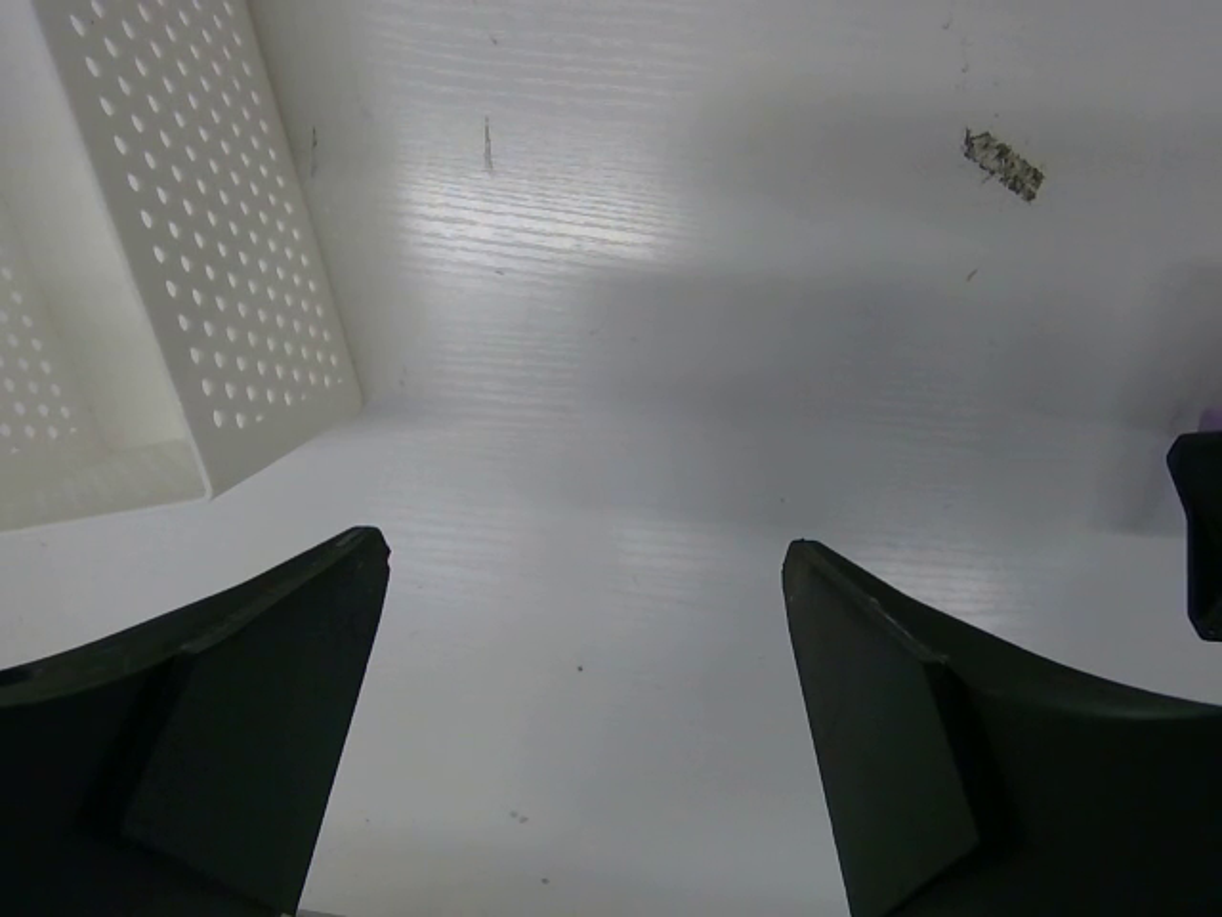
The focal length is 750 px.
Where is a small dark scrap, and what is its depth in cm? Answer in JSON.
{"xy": [1001, 163], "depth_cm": 24.8}
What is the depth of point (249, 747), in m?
0.096
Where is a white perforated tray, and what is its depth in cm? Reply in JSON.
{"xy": [212, 249], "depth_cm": 21.8}
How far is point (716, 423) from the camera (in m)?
0.286
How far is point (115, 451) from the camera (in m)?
0.312
